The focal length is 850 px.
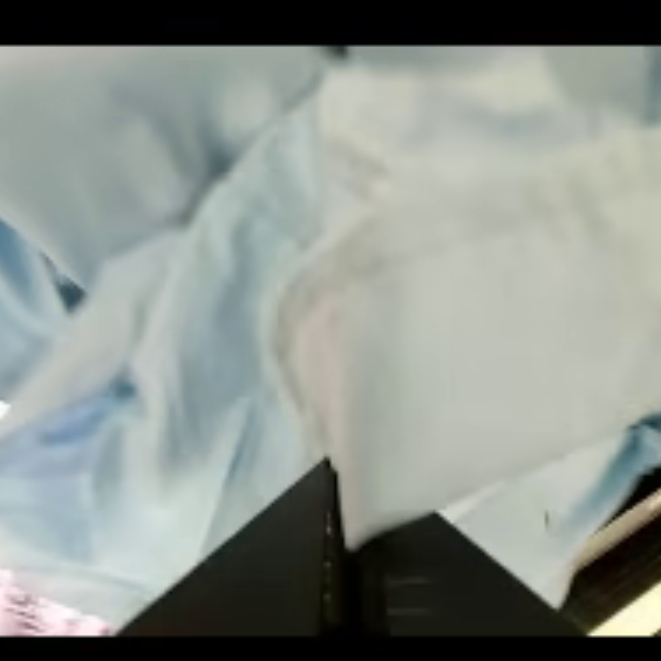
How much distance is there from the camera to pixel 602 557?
42.0 centimetres

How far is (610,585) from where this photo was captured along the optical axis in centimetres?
42.3

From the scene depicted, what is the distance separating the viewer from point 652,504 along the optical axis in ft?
1.386

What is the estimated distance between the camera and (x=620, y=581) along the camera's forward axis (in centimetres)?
42.4
